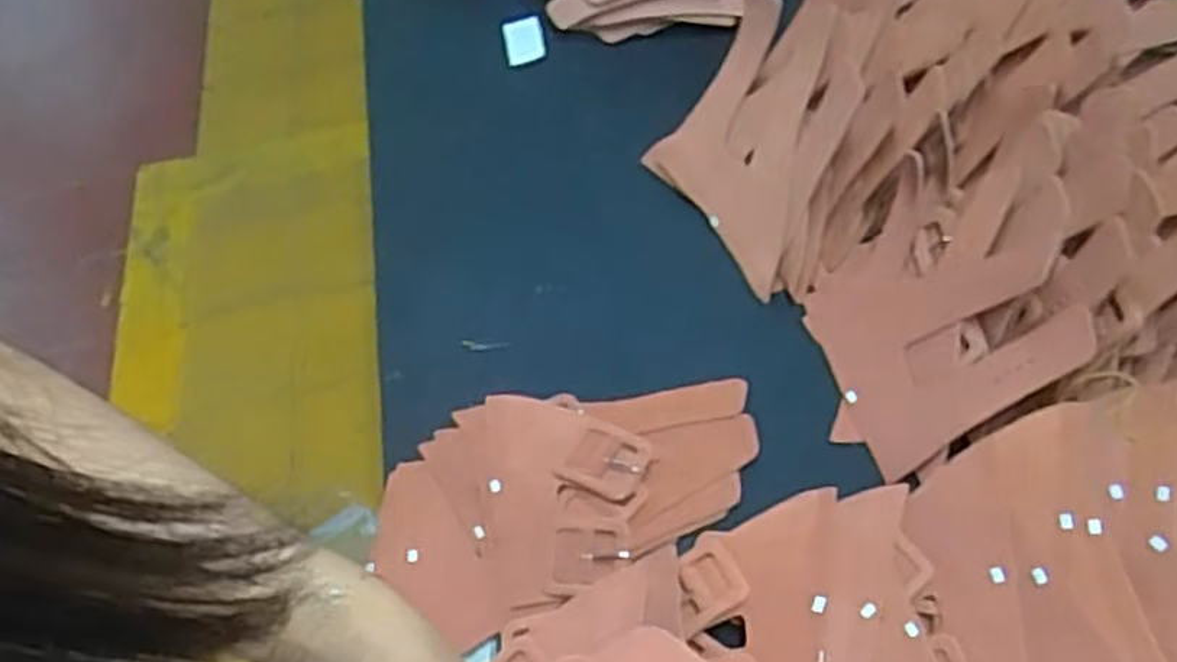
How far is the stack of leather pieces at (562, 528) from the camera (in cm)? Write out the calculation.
Edge pixels: (378, 575), (746, 384)
Real size: about 26.3 cm
Size in the image = sqrt((746 - 378)^2 + (575 - 384)^2) = 415 px
Focal length: about 1000 px
Distance from the camera = focal length * real size / size in the image = 1000 * 26.3 / 415 = 63.4 cm
